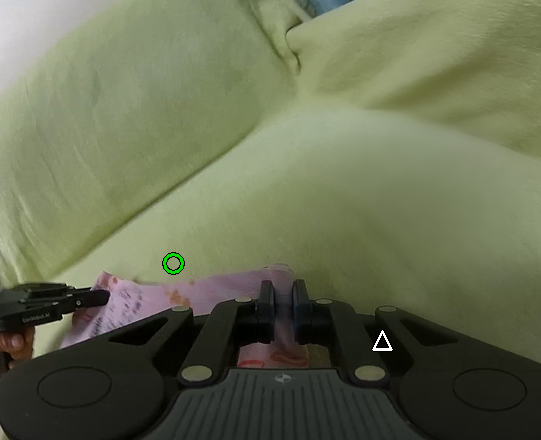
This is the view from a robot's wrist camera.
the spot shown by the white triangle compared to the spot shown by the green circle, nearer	The spot shown by the white triangle
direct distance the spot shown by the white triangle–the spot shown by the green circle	0.271 m
